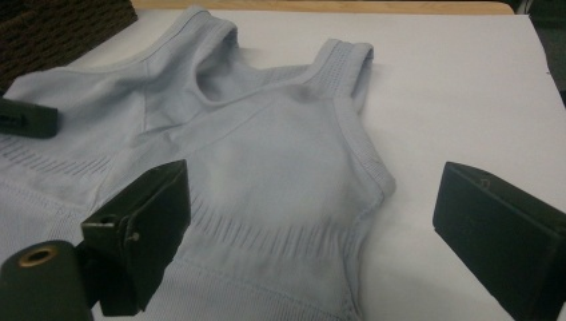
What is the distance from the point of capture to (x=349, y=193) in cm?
19.4

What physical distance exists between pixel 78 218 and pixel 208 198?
0.092m

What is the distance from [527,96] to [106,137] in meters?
0.360

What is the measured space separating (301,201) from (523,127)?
0.183 m

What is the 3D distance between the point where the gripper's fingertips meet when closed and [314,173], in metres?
0.091

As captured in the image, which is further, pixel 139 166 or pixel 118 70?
pixel 118 70

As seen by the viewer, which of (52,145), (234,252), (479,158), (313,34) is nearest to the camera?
(234,252)

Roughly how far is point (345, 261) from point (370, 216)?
3.5 cm

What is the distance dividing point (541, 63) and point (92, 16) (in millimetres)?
553

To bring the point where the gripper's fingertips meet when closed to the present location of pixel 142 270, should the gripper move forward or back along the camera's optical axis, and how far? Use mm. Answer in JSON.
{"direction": "back", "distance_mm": 46}

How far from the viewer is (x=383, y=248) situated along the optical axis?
17.3cm

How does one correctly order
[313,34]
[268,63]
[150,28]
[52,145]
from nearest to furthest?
[52,145] → [268,63] → [313,34] → [150,28]

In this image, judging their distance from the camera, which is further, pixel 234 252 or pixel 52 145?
pixel 52 145

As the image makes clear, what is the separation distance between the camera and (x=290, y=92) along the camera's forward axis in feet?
0.800

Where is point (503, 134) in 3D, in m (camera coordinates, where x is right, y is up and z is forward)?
(0.168, 0.020, 0.219)

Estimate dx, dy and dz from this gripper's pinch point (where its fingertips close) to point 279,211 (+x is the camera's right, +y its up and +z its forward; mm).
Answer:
(-11, -27, 79)

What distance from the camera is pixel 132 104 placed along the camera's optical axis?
0.262 m

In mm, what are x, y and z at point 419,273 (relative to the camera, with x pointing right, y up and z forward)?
(77, -63, 161)

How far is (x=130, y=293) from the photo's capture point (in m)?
0.063

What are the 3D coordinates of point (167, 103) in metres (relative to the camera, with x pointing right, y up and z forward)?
(-0.105, 0.052, 0.265)

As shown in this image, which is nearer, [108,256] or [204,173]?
[108,256]

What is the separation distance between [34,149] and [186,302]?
190 millimetres

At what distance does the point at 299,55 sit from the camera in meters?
0.338

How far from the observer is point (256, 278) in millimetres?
171

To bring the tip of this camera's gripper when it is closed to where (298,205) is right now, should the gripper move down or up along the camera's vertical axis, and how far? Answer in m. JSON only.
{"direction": "down", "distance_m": 0.023}

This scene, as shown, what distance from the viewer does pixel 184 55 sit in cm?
27.4

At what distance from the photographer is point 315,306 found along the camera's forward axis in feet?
0.515
